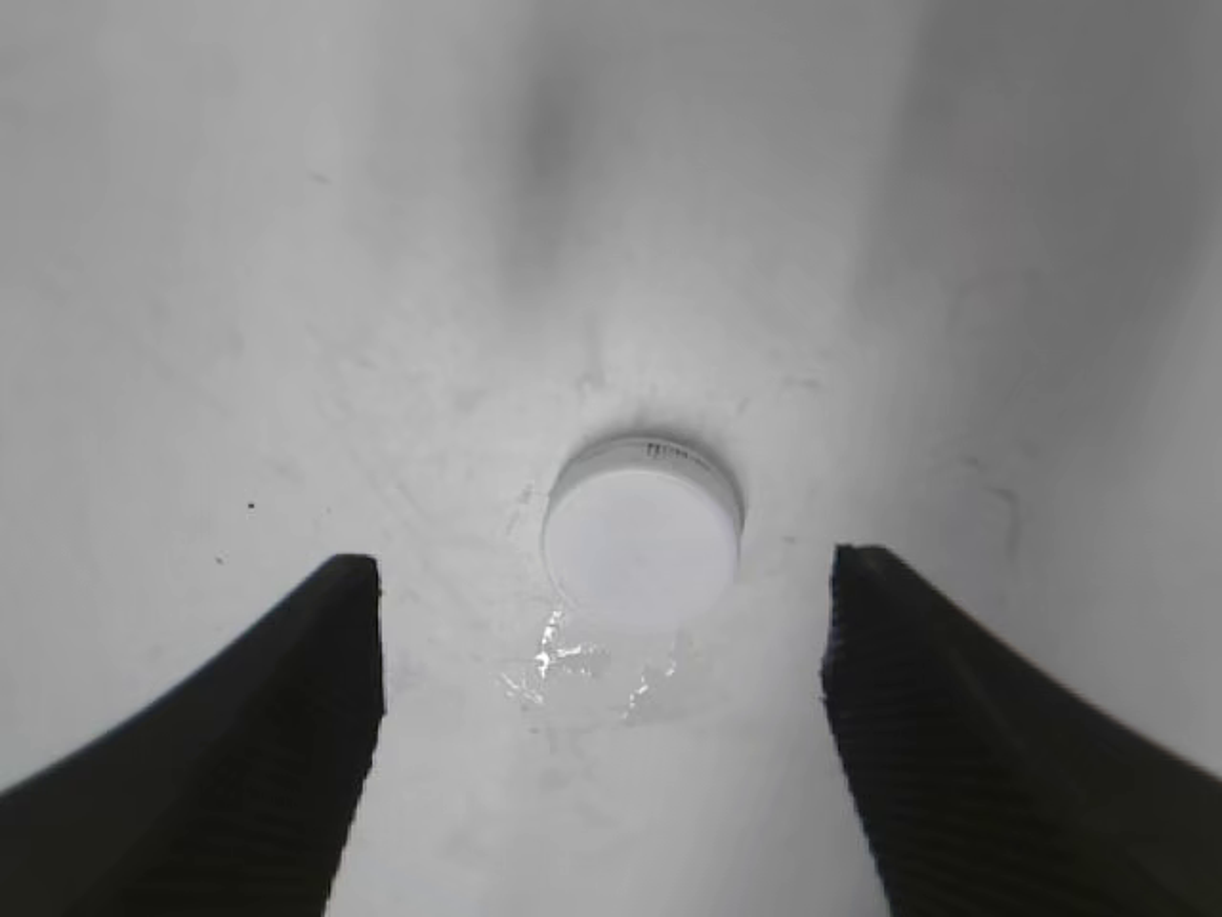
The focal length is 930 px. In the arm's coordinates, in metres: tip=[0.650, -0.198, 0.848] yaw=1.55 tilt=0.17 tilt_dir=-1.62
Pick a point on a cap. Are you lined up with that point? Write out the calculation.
Cap: pixel (602, 566)
Where the gripper would land: (658, 417)
Error right in the image: about -0.009 m
Error up in the image: about -0.027 m
Image right, in the arm's axes = (cos(yaw), sin(yaw)) = (cos(1.55), sin(1.55)) = (0.021, 1.000)
Image up, in the arm's axes = (-sin(yaw), cos(yaw)) = (-1.000, 0.021)
Move = error right * image right + error up * image up = -0.009 * (0.021, 1.000) + (-0.027) * (-1.000, 0.021) = (0.027, -0.010) m
Goal = tip + move = (0.650, -0.198) + (0.027, -0.010) = (0.677, -0.208) m
Distance to move = sqrt(0.027^2 + (-0.010)^2) = 0.029 m
Lined up (within 0.02 m)? 0.029 >= 0.02, so no
